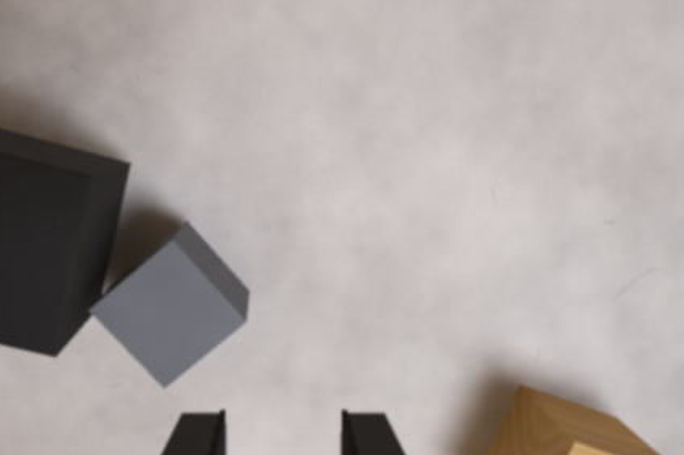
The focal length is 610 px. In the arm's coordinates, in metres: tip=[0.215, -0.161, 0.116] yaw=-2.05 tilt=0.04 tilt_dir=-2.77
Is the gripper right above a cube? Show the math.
Cube: pixel (173, 305)
Spot straight below the gripper: (273, 243)
Offset right in the image ≈ -0.036 m
Offset up in the image ≈ -0.014 m
Image right, in the arm's axes = (cos(yaw), sin(yaw)) = (cos(-2.05), sin(-2.05)) = (-0.461, -0.887)
Image up, in the arm's axes = (-sin(yaw), cos(yaw)) = (0.887, -0.461)
Move = offset right × image right + offset up × image up = -0.036 × (-0.461, -0.887) + (-0.014) × (0.887, -0.461) = (0.004, 0.038) m
Goal = tip + move = (0.215, -0.161) + (0.004, 0.038) = (0.219, -0.123) m
Length of the move = √(0.004² + 0.038²) = 0.038 m
Lined up (within 0.02 m)? 0.038 ≥ 0.02, so no
